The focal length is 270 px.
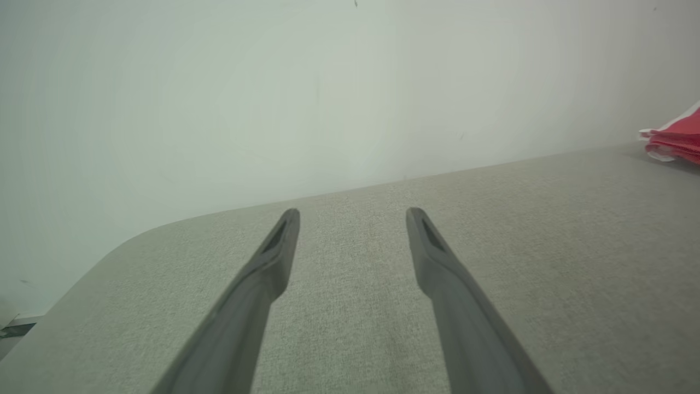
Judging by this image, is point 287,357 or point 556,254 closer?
point 287,357

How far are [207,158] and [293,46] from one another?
0.267 meters

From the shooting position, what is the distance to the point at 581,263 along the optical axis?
0.205m

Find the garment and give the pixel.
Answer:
(678, 140)

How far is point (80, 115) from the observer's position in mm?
466

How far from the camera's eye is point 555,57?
1.596ft

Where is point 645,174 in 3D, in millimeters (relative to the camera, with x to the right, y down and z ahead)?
(369, -42, 314)

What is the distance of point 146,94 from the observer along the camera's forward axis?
0.460m

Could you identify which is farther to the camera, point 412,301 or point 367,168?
point 367,168

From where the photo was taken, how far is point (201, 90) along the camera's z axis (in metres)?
0.465

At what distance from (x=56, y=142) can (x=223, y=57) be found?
37.8 cm

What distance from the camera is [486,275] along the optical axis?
210 millimetres

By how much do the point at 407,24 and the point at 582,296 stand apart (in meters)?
0.461

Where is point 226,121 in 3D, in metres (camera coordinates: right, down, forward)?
(-0.230, -0.163, 0.492)

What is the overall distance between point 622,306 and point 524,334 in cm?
7.4

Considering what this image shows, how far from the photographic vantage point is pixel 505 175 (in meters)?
0.363

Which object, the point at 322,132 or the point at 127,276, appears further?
the point at 322,132

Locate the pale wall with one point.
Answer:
(273, 82)

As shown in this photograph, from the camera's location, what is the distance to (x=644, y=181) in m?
0.301
